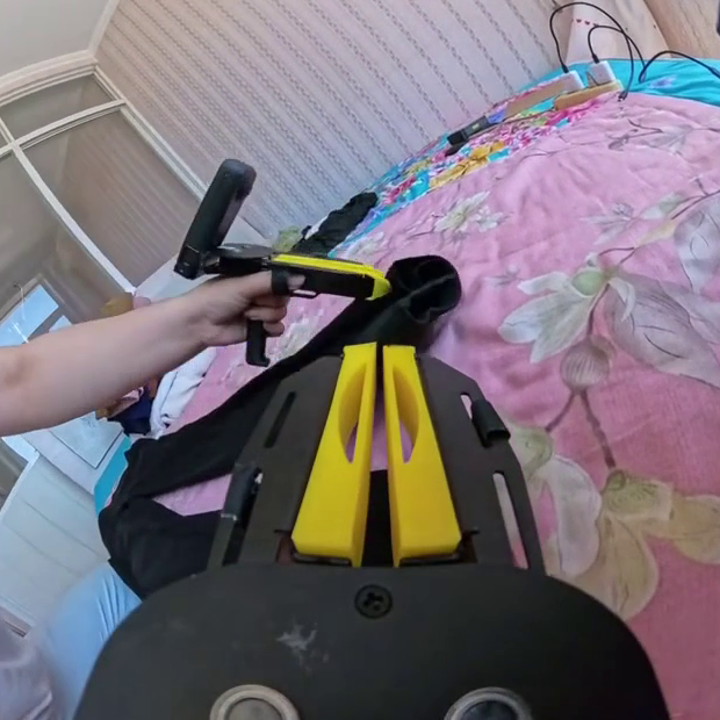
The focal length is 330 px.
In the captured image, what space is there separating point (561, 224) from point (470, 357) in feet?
0.595

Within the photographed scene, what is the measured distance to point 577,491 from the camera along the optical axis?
119 millimetres

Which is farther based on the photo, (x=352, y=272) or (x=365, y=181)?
(x=365, y=181)

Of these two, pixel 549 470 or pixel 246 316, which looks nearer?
pixel 549 470

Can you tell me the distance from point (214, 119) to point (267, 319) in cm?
231.3

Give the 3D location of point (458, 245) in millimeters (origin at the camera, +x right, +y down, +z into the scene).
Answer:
(126, -147, 392)

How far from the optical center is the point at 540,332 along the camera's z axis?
202 mm

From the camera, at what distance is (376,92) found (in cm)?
142.3

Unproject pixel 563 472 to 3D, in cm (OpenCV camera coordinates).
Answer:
(9.6, 5.4, 13.2)

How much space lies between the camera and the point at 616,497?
103mm

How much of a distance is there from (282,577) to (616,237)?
29.8 cm

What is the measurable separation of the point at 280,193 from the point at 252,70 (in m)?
0.860

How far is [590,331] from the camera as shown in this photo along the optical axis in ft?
0.553

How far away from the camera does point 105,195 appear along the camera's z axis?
71.64 inches

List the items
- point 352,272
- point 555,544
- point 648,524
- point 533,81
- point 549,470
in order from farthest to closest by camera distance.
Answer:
point 533,81 → point 352,272 → point 549,470 → point 555,544 → point 648,524

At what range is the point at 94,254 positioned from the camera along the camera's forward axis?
1.546 meters

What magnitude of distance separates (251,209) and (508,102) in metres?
1.882

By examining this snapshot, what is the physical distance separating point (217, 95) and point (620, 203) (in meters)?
2.420

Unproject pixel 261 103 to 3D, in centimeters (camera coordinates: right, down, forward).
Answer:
(-63.6, -158.0, 161.3)

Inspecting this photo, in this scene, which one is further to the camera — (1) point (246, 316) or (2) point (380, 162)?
(2) point (380, 162)

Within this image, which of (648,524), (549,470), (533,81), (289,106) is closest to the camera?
(648,524)

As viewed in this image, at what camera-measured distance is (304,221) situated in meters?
2.185

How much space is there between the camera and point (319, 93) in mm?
1502
